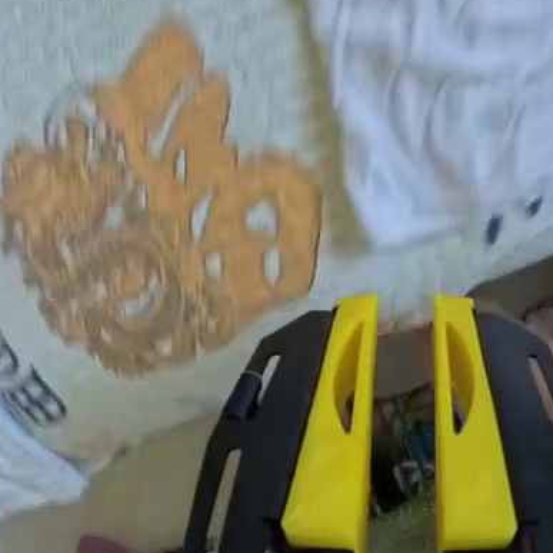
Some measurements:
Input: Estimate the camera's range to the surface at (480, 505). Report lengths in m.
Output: 0.056 metres.
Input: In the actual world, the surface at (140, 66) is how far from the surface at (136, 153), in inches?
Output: 1.5 inches.
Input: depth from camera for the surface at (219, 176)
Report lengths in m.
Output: 0.187 metres.
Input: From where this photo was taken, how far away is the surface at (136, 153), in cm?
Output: 18.2 centimetres.
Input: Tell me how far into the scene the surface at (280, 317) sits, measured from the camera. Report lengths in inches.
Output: 8.5 inches.
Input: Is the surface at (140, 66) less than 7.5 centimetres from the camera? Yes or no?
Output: No.
